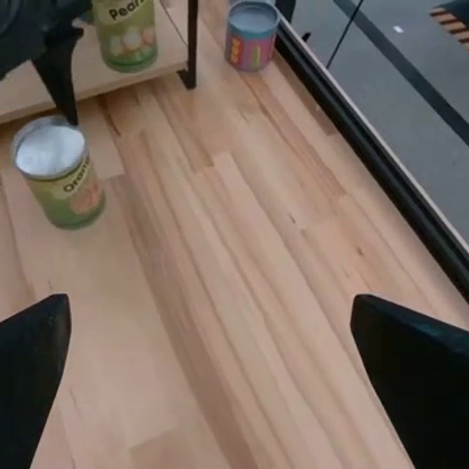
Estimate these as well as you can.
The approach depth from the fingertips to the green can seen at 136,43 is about 16.1 inches.
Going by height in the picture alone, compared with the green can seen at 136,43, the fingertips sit lower.
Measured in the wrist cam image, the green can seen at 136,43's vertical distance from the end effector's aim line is 3.6 inches up.
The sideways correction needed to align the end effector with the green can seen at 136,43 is 2.2 inches to the left.
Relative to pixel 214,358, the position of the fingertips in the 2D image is higher.
